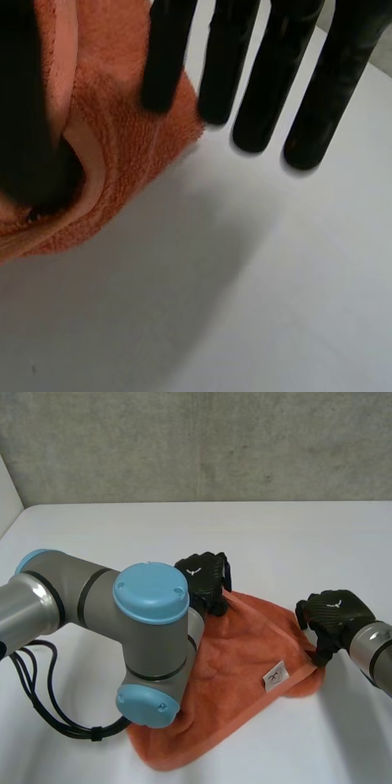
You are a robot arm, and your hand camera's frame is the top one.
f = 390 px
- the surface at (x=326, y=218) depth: 9.6 inches
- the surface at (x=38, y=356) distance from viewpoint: 5.2 inches
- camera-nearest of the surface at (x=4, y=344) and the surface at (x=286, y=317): the surface at (x=4, y=344)
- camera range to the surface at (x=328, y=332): 7.4 inches
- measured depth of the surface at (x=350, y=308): 8.1 inches
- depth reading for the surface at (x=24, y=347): 5.2 inches
